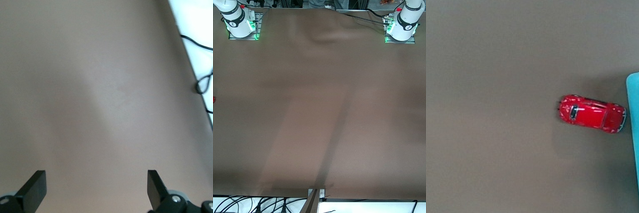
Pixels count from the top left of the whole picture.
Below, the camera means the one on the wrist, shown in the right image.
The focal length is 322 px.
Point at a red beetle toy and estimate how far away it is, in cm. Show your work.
Pixel: (592, 114)
Endpoints: (558, 105), (625, 121)
Span in pixels = sqrt((625 - 558)**2 + (121 - 105)**2) = 69 px
Physical span ~ 11.3 cm
Depth = focal length * physical span / span in pixels = 322 * 11.3 / 69 = 52.7 cm
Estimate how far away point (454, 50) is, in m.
0.501
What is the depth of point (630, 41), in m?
0.505
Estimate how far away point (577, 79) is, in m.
0.521
